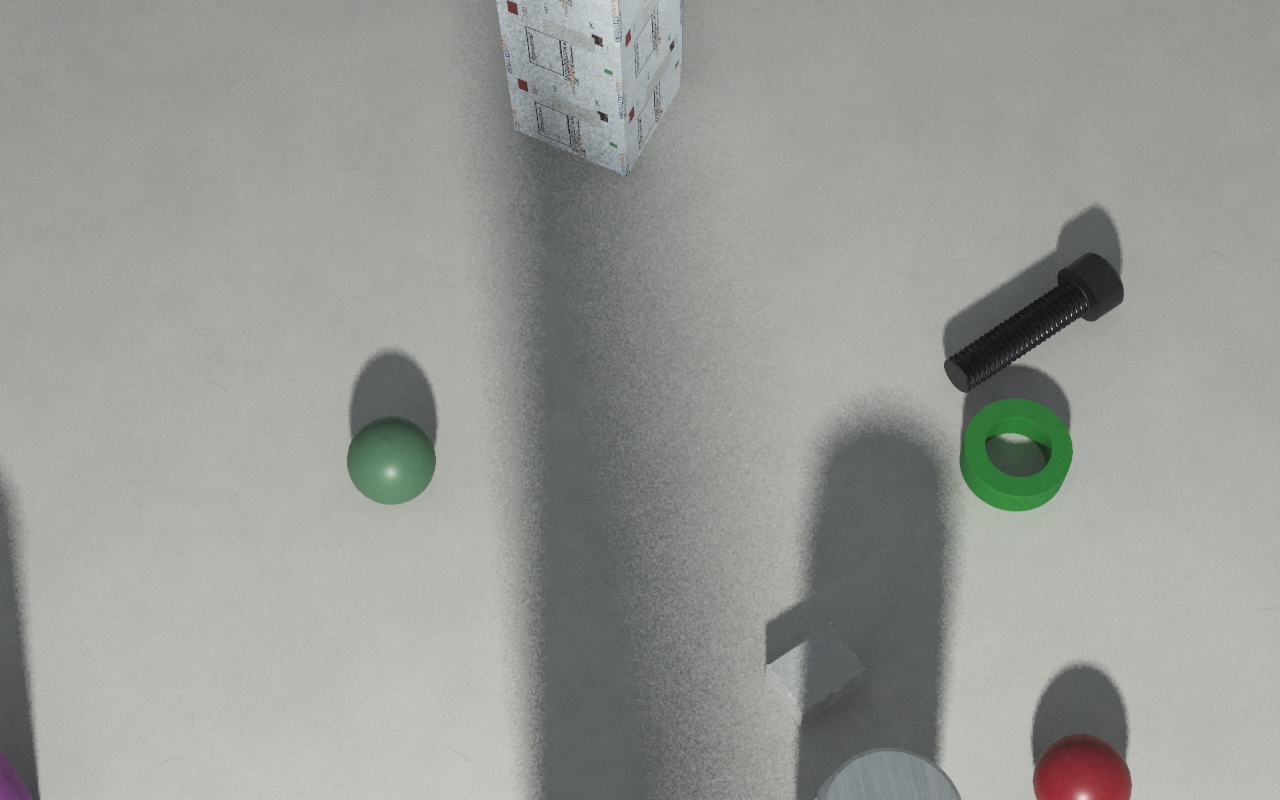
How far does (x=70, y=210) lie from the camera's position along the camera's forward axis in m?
1.01

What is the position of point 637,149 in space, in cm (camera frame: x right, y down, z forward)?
(-0.1, -13.3, 101.1)

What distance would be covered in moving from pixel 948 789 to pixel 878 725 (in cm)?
16.1

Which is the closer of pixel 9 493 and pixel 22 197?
pixel 9 493

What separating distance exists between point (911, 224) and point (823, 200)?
0.05 metres

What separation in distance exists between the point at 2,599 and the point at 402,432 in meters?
0.21

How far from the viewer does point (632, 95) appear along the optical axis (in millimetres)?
962

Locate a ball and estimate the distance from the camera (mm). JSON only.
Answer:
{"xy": [1081, 771], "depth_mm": 827}

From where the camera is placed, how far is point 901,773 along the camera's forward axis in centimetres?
72.4

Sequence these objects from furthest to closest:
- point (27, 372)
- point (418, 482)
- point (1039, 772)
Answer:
point (27, 372) > point (418, 482) > point (1039, 772)

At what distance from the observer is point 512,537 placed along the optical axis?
0.93 meters

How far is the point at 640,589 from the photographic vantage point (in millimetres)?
913

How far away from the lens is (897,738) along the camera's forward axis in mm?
879

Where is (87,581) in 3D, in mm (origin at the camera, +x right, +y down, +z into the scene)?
(-267, 88, 922)

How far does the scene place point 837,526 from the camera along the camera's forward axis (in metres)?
0.93

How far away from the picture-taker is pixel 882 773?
28.50 inches

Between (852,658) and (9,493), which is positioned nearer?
(852,658)

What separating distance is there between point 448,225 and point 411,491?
16.5 centimetres
